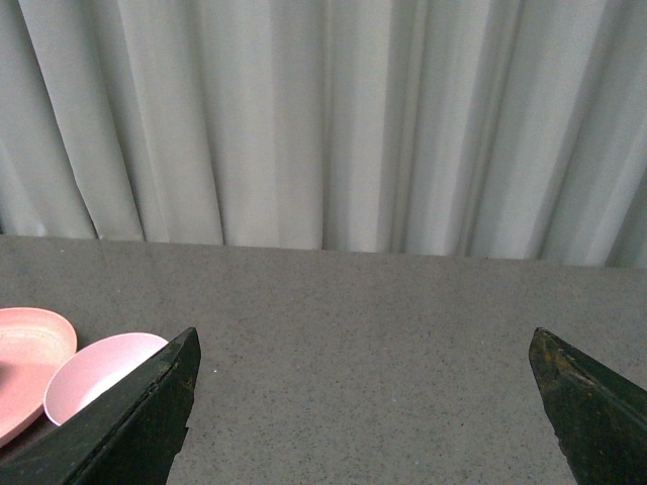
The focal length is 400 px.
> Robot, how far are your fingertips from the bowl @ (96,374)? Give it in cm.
43.3
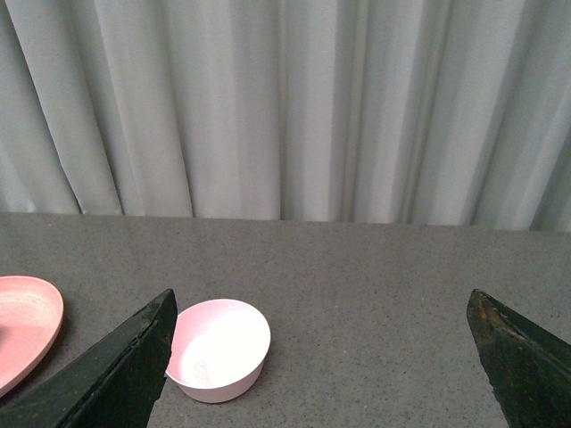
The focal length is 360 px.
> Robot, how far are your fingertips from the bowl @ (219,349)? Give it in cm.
38.0
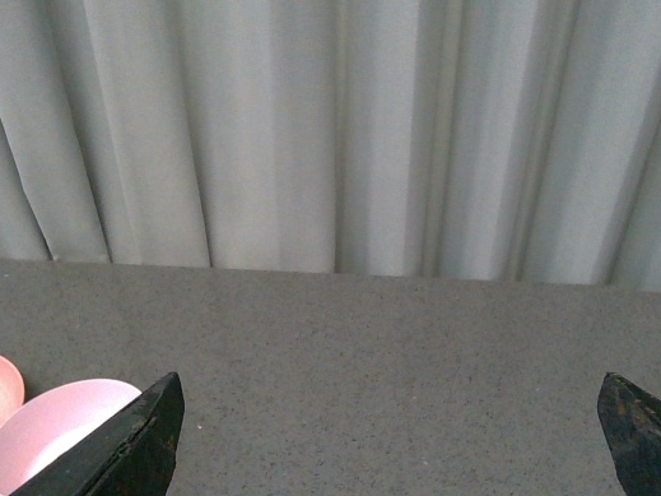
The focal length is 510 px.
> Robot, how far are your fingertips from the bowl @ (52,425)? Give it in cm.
43.2
